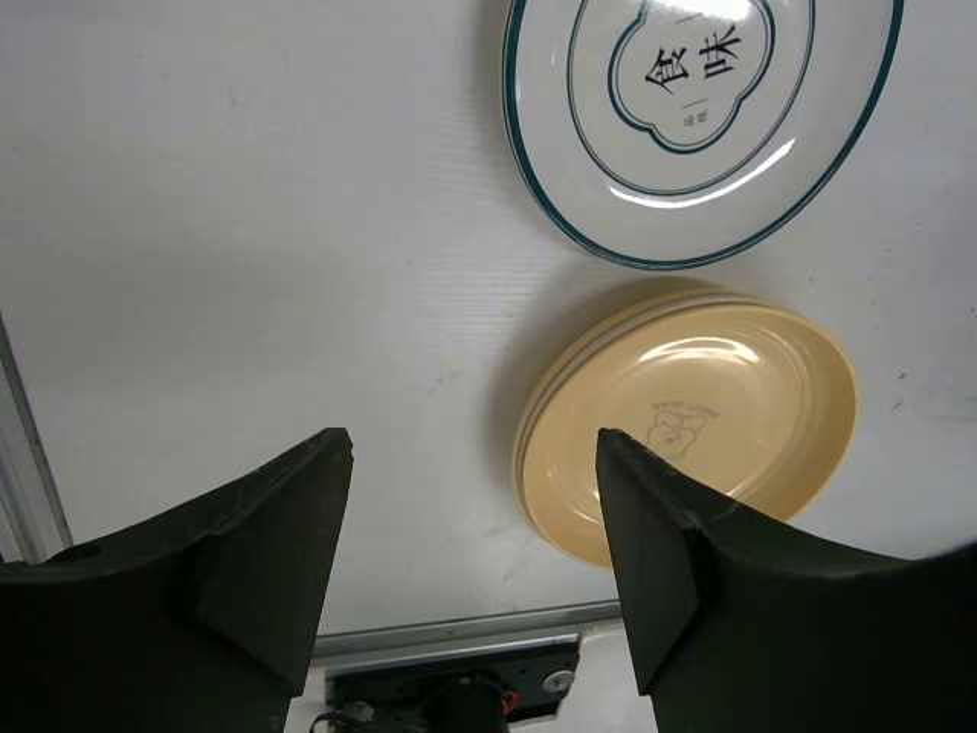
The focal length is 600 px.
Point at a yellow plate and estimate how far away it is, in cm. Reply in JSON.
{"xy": [741, 393], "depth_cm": 36.8}
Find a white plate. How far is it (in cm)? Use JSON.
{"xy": [677, 125], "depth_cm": 27.6}
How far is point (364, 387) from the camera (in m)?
0.316
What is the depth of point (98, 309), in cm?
26.3
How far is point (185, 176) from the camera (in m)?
0.243
